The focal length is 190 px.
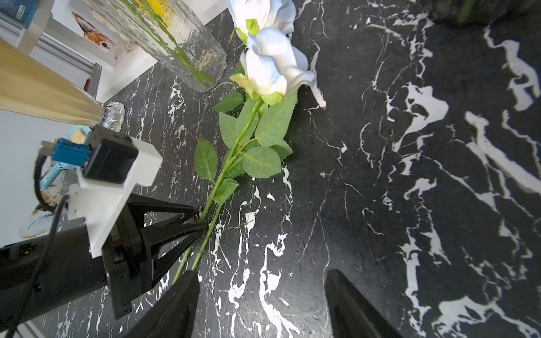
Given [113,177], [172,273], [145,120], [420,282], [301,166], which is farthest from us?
[145,120]

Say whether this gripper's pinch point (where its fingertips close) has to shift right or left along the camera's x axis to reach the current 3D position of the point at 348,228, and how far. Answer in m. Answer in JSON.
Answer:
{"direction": "right", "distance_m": 0.075}

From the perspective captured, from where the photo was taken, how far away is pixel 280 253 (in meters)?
0.191

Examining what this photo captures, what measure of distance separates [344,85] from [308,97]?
38 millimetres

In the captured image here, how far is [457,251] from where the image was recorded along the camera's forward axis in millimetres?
129

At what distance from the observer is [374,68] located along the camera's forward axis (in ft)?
0.600

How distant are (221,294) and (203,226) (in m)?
0.076

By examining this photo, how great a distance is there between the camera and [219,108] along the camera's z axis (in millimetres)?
267

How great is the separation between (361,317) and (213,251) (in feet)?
0.664

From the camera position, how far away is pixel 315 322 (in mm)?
163

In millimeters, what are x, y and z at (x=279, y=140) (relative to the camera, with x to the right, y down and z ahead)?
(17, -28, 187)

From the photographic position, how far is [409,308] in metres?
0.135

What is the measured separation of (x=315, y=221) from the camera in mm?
181

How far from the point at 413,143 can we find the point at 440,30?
0.096 meters

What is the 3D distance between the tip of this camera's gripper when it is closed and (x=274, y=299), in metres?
0.112

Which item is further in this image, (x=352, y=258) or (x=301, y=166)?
(x=301, y=166)

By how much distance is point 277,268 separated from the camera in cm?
19.0

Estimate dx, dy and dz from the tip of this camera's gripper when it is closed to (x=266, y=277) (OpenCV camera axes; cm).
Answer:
(0.3, 5.0, 9.9)

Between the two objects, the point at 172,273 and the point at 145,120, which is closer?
the point at 172,273

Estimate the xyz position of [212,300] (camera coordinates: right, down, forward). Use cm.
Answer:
(-5.8, 14.0, 22.0)

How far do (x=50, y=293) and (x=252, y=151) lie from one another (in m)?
0.205

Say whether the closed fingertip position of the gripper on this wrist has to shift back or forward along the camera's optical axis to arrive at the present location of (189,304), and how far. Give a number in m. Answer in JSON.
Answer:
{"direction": "back", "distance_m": 0.026}

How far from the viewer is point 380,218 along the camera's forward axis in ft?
0.509

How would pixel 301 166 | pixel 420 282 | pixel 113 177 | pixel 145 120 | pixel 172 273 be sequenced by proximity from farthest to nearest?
1. pixel 145 120
2. pixel 172 273
3. pixel 301 166
4. pixel 113 177
5. pixel 420 282

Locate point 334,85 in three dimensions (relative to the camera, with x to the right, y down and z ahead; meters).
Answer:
(0.076, -0.085, 0.200)

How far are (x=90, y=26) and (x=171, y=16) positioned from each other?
22.18 inches
